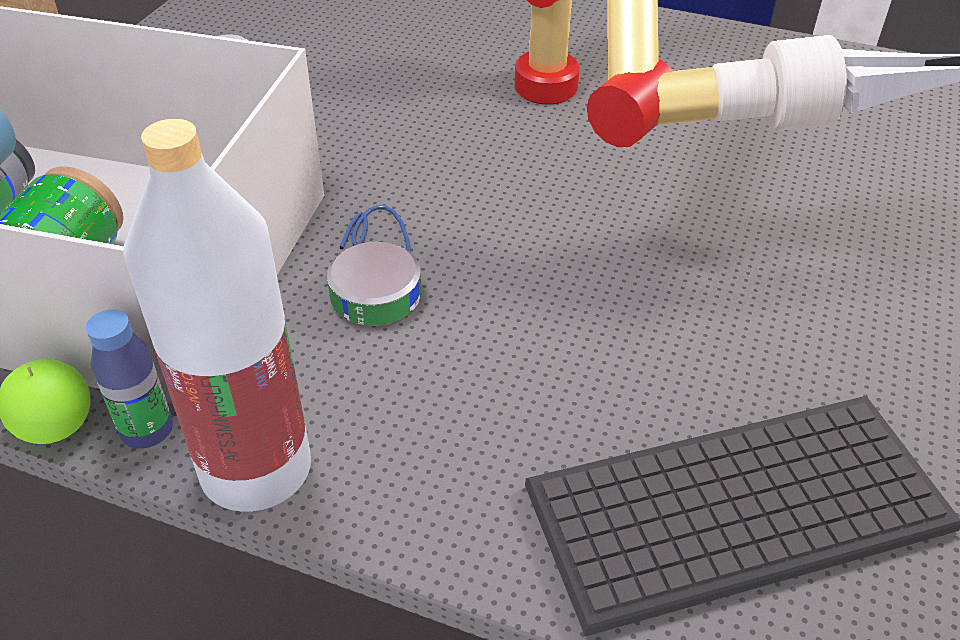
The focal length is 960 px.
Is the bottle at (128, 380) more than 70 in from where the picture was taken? no
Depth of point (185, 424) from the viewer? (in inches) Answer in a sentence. Along the camera's viewing axis, point (185, 424) is 26.4 in out.
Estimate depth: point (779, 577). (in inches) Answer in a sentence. Point (779, 577) lies at roughly 26.9 in from the camera.
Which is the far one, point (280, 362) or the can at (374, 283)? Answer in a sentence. Given point (280, 362) and the can at (374, 283), the farther one from the lens is the can at (374, 283).
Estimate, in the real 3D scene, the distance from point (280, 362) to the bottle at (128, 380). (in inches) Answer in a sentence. A straight line from point (280, 362) to the bottle at (128, 380) would be 5.6 in long.
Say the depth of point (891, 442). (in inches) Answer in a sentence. Point (891, 442) sits 29.9 in from the camera.
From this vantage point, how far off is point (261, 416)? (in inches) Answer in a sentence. Along the camera's viewing axis, point (261, 416) is 26.0 in out.
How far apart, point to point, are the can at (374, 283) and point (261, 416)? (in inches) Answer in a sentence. Taking depth into account, the can at (374, 283) and point (261, 416) are 9.0 in apart.
